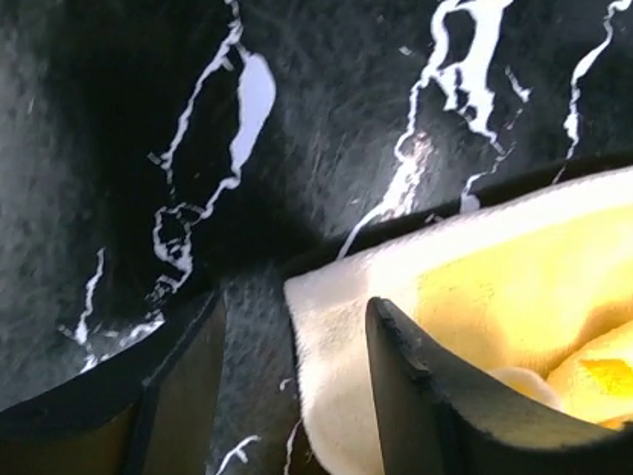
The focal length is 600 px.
please estimate depth for point (28, 40)
Report lengths in centimetres. Roughly is fine. Leave out the unit. -> 12
What is the direct line distance between point (423, 425) and point (28, 398) (centimetres)? Roughly is fine. Leave out the unit. -> 11
Tell me if point (229, 35) is beyond 30 cm from the camera. -> no
